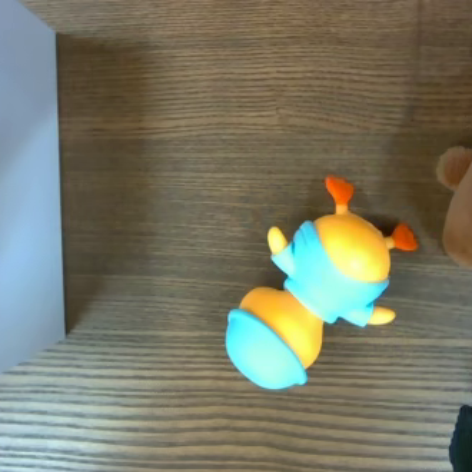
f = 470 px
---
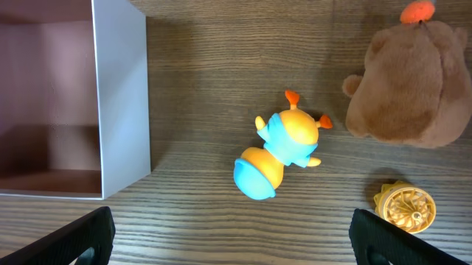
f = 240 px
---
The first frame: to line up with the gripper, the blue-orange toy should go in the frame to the left.
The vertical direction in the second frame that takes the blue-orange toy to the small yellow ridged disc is down.
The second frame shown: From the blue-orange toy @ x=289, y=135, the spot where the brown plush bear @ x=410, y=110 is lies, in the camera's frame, 8.4 cm to the right, 2.0 cm up and 4.4 cm back.
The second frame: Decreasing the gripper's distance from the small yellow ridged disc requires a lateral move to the right.
